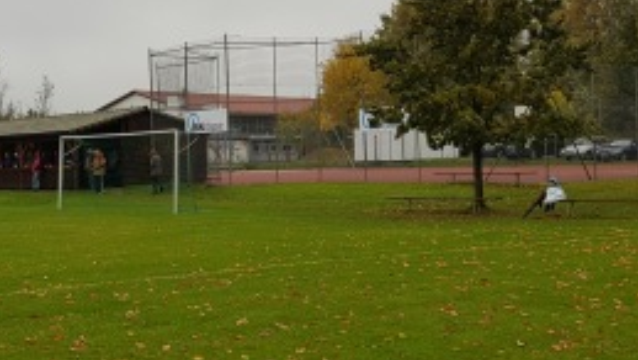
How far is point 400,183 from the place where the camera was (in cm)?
4074

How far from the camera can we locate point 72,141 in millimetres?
45389

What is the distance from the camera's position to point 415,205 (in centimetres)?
3079

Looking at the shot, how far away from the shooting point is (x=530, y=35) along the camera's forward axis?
27267 millimetres

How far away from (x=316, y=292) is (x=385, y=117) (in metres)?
14.0

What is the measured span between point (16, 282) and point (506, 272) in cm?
678

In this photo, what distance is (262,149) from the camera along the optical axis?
204 ft

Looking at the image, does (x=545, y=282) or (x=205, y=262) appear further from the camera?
(x=205, y=262)

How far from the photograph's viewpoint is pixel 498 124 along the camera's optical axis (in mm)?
26504

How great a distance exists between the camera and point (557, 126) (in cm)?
2657

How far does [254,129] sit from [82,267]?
46654mm

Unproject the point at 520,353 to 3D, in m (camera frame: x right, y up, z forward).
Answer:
(1.78, -1.53, 9.89)

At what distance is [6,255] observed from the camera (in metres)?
18.4

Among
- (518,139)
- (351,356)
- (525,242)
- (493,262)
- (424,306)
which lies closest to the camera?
(351,356)

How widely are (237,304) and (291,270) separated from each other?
322cm

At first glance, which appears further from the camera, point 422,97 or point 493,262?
point 422,97

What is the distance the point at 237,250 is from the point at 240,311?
665 cm

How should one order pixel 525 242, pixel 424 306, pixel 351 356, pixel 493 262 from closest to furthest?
pixel 351 356, pixel 424 306, pixel 493 262, pixel 525 242

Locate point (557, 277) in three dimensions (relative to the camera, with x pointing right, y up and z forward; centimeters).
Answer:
(316, -128, 1477)

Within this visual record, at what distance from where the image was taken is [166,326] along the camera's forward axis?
11.3 m

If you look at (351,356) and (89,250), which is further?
(89,250)

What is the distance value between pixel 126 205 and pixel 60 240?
13230mm

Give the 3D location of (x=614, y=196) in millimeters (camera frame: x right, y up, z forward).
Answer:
(8629, -433, 32522)
